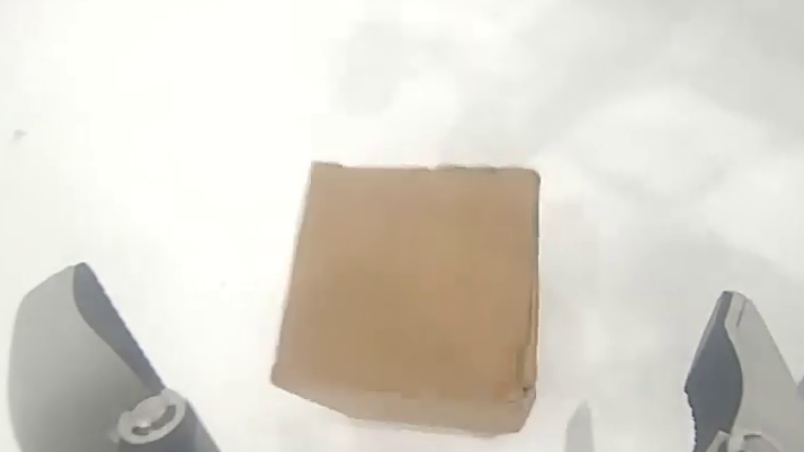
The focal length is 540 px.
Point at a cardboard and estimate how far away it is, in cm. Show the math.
Pixel: (410, 316)
Opposite edges: (288, 290), (537, 303)
Size in the image = sqrt((537 - 288)^2 + (303 - 290)^2) = 249 px
Real size: about 8.1 cm
Distance = focal length * real size / size in the image = 540 * 8.1 / 249 = 17.6 cm
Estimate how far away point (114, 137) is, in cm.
31.7
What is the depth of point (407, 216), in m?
0.182
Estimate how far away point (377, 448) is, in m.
0.234
